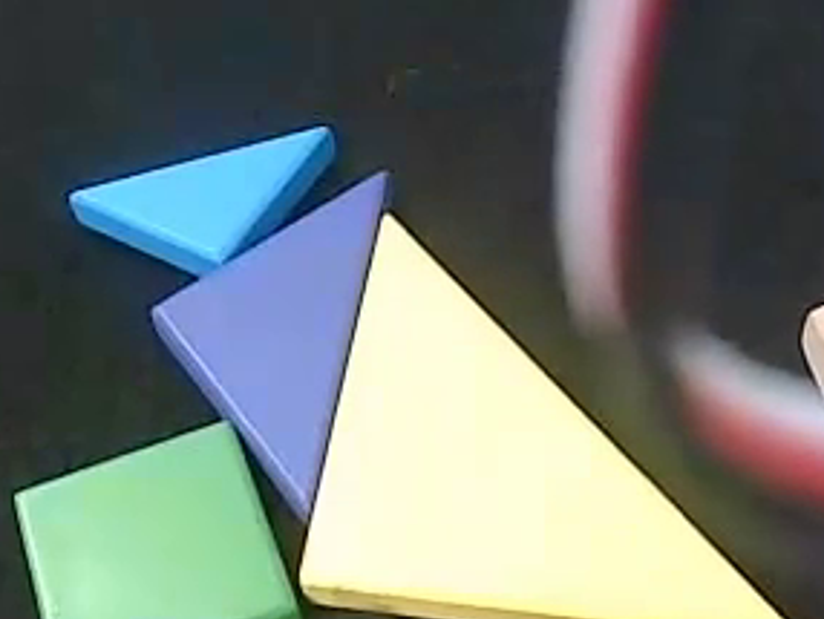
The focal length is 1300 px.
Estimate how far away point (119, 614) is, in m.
0.178
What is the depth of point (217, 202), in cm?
21.3
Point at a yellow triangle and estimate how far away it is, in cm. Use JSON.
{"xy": [491, 482], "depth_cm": 18.0}
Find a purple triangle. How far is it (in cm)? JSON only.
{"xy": [280, 318], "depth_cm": 20.0}
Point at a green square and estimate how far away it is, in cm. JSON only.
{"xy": [154, 559], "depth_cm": 18.2}
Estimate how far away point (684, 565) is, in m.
0.170
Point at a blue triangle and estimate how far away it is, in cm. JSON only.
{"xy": [211, 200], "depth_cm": 21.4}
